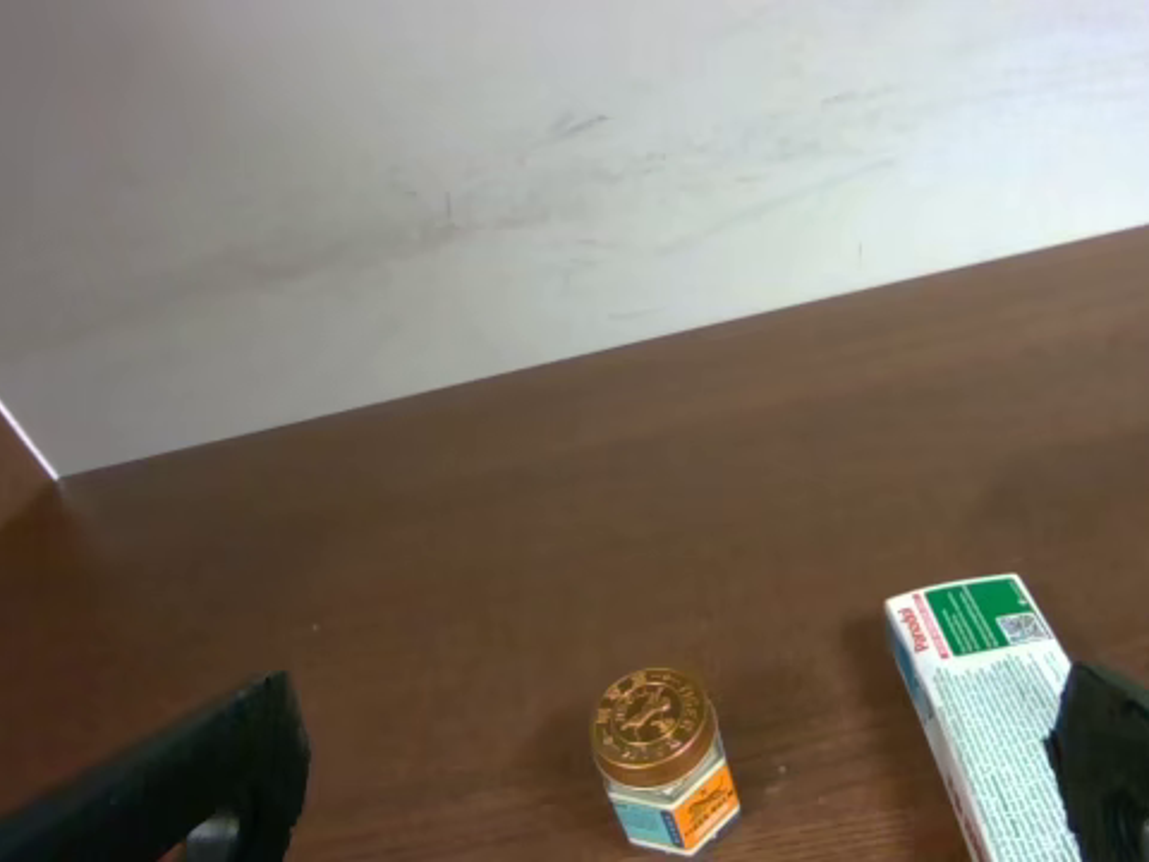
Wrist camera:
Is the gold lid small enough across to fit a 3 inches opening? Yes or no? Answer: Yes
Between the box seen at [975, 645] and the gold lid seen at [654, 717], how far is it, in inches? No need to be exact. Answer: 4 inches
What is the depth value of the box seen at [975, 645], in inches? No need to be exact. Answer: 10 inches
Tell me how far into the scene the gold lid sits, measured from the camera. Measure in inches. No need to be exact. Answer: 9 inches
